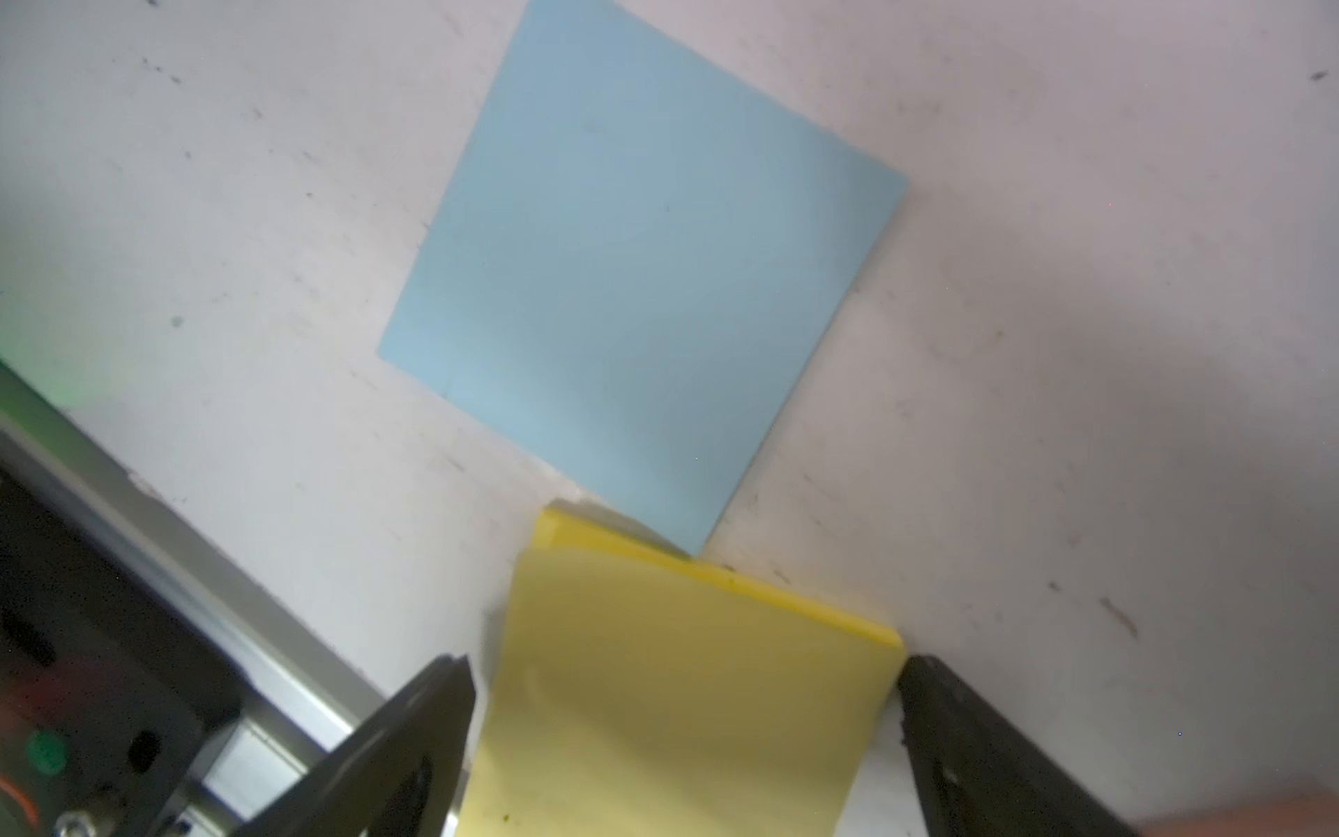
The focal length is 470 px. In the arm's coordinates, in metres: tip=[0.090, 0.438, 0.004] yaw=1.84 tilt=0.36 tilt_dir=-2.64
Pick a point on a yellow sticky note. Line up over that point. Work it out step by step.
Yellow sticky note: at (681, 723)
Spot straight below the gripper: (675, 683)
Error right in the picture ≈ 0.002 m
Error up in the picture ≈ -0.004 m
Picture right, in the arm's axes = (cos(yaw), sin(yaw)) = (cos(1.84), sin(1.84)) = (-0.266, 0.964)
Picture up, in the arm's axes = (-sin(yaw), cos(yaw)) = (-0.964, -0.266)
Move = error right × picture right + error up × picture up = 0.002 × (-0.266, 0.964) + (-0.004) × (-0.964, -0.266) = (0.003, 0.003) m
New position = tip + move = (0.090, 0.438) + (0.003, 0.003) = (0.093, 0.441) m
Length of the move = √(0.003² + 0.003²) = 0.004 m
Lined up already (within 0.02 m)? 0.004 < 0.02, so yes
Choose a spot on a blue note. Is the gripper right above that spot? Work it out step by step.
Blue note: at (637, 289)
Spot straight below the gripper: (675, 683)
Error right in the picture ≈ -0.007 m
Error up in the picture ≈ 0.072 m
Picture right, in the arm's axes = (cos(yaw), sin(yaw)) = (cos(1.84), sin(1.84)) = (-0.266, 0.964)
Picture up, in the arm's axes = (-sin(yaw), cos(yaw)) = (-0.964, -0.266)
Move = error right × picture right + error up × picture up = -0.007 × (-0.266, 0.964) + 0.072 × (-0.964, -0.266) = (-0.068, -0.026) m
New position = tip + move = (0.090, 0.438) + (-0.068, -0.026) = (0.022, 0.412) m
Length of the move = √((-0.068)² + (-0.026)²) = 0.073 m
Lined up (within 0.02 m)? 0.073 ≥ 0.02, so no
